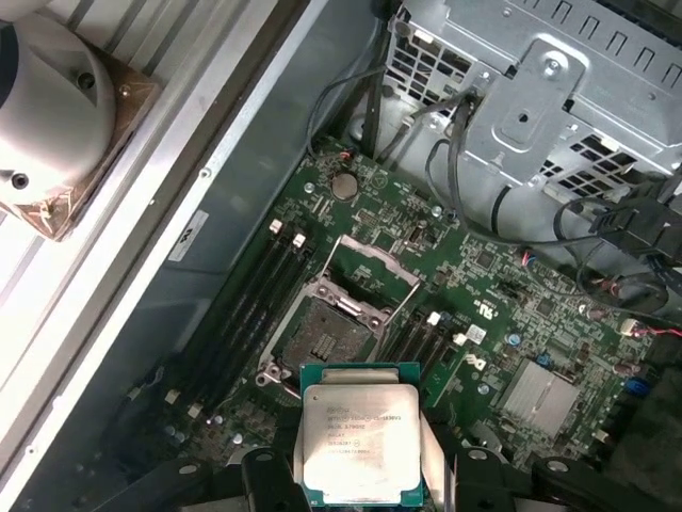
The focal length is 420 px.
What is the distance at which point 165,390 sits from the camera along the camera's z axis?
1.062ft

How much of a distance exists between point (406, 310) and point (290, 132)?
15.5 centimetres

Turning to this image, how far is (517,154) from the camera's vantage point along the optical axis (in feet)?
0.81

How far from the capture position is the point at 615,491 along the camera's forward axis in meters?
0.10

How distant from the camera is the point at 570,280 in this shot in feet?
1.06

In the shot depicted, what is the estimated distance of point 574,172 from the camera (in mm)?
307

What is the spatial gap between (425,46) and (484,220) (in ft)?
0.46

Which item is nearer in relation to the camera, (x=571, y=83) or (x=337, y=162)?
(x=571, y=83)

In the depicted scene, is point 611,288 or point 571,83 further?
point 611,288

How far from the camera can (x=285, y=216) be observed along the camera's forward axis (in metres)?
0.33

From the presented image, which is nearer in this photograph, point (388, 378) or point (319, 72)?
point (388, 378)

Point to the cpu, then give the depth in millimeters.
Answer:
[362,443], 154 millimeters

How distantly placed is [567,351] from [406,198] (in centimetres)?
17.0

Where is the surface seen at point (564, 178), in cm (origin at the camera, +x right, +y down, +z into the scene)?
(17.4, -6.3, 32.3)

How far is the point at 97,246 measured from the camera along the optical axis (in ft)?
1.16

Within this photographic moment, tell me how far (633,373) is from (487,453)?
275 millimetres

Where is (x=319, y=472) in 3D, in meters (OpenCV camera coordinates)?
(-0.007, 0.077, 0.154)

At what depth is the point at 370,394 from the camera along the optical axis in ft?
0.51
